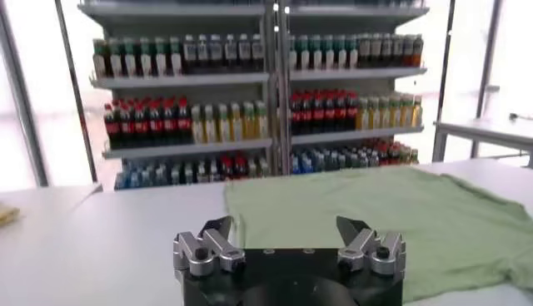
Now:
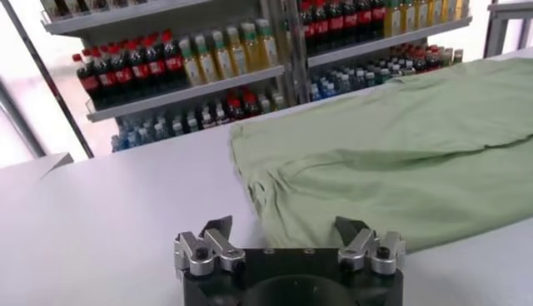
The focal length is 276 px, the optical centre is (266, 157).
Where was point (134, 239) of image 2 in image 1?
[152, 237]
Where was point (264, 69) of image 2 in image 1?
[256, 140]
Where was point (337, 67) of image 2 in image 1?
[317, 147]
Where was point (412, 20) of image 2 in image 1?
[378, 121]
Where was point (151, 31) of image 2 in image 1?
[170, 94]
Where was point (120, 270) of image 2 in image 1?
[144, 250]
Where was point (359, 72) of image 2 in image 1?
[333, 154]
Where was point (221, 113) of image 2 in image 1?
[214, 169]
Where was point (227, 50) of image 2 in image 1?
[229, 120]
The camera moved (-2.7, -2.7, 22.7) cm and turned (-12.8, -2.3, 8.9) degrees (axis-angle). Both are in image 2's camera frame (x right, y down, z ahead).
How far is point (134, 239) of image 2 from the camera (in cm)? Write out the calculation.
In image 1: (152, 237)
Lens distortion: small
Without the rotation = (152, 237) rotated by (12.8, 2.3, -8.9) degrees = (178, 187)
Parallax in y = 187 - 239 = -52 px
Pixels from centre = 187 - 157 = 30 px
Depth = (focal length * move down - pixels from centre * move ahead) / parallax = (276 * (-2.7) - 30 * 22.7) / (-52) = (-745.2 - 681) / (-52) = -1426.2 / (-52) = 27.4 cm
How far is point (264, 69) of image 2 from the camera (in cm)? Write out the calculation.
In image 1: (256, 140)
Lens distortion: small
Without the rotation = (256, 140) rotated by (12.8, 2.3, -8.9) degrees = (259, 77)
Parallax in y = 77 - 69 = 8 px, too small to triangulate
Estimated depth: about 125.0 cm
